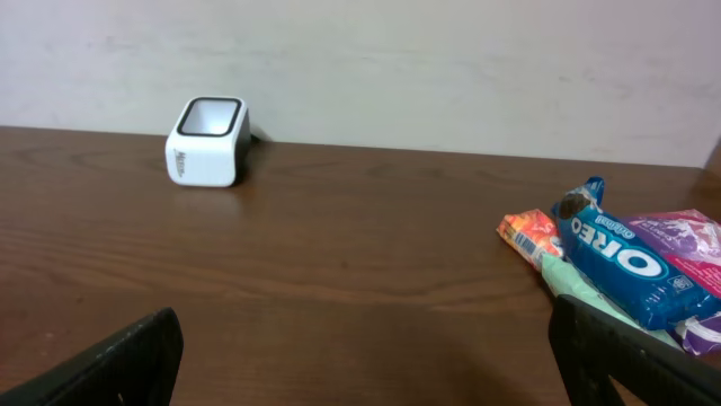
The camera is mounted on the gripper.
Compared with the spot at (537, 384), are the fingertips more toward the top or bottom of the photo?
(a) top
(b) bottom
(a) top
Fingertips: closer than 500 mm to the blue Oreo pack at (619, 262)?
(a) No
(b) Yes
(b) Yes
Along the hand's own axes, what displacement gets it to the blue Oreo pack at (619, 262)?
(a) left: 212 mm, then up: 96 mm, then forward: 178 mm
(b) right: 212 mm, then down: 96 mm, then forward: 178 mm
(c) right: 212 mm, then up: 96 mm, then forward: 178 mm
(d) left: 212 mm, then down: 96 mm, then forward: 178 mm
(b) right: 212 mm, then down: 96 mm, then forward: 178 mm
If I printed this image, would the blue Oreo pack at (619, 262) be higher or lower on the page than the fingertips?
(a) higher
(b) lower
(a) higher
